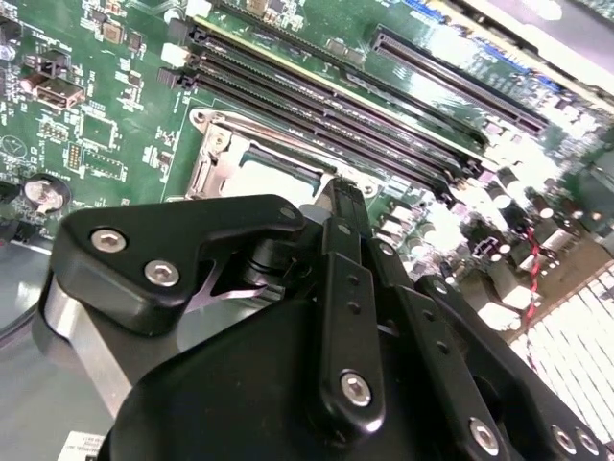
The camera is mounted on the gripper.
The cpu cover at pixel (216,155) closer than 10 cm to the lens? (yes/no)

No.

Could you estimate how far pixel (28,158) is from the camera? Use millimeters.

202 mm.

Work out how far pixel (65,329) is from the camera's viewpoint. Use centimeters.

7.7 cm.

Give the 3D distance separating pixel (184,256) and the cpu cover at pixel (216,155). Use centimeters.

12.3 cm.

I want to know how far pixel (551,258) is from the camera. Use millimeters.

213 mm.

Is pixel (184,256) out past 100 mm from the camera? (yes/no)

No.

